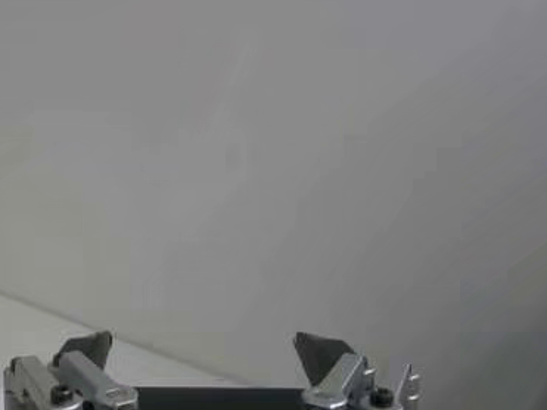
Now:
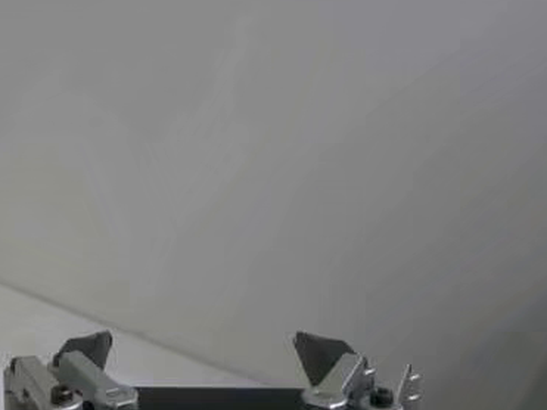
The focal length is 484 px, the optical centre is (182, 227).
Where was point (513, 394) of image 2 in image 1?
[524, 401]
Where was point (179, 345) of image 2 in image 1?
[185, 357]
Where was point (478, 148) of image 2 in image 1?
[482, 154]
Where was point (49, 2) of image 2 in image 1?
[50, 18]
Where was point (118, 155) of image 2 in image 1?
[121, 168]
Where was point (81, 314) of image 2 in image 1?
[86, 325]
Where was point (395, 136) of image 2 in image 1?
[398, 144]
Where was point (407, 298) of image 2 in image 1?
[414, 306]
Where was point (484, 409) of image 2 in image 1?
out of view
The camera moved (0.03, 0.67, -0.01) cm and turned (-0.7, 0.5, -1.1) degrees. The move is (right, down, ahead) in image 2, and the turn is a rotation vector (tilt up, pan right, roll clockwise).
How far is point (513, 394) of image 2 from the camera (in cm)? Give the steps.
Same point in image 1: (524, 401)
Lens distortion: small
With the camera's turn undone = (524, 401) rotated by (0.7, -0.5, 1.1) degrees = (513, 400)
Shift in y = 400 - 394 = 6 px, too small to triangulate
Depth by eye ≈ 54.0 cm
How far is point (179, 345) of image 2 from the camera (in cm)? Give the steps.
Same point in image 1: (185, 357)
Lens distortion: small
With the camera's turn undone = (185, 357) rotated by (0.7, -0.5, 1.1) degrees = (178, 351)
Shift in y = 351 - 345 = 6 px, too small to triangulate
Depth by eye ≈ 59.6 cm
